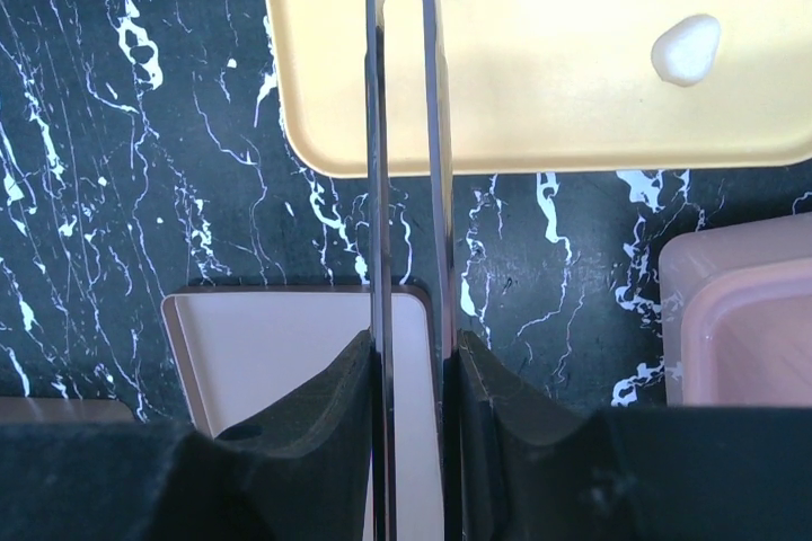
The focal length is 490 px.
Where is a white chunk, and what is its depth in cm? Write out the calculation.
Location: (686, 45)
Endpoints: (657, 39), (714, 56)
Size in the image = sqrt((714 - 657)^2 + (56 - 39)^2) = 59 px
True size: about 2.9 cm
Depth = focal length * true size / size in the image = 490 * 2.9 / 59 = 24.1 cm
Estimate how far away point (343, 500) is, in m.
0.079
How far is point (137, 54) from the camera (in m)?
0.310
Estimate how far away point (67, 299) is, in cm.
39.2
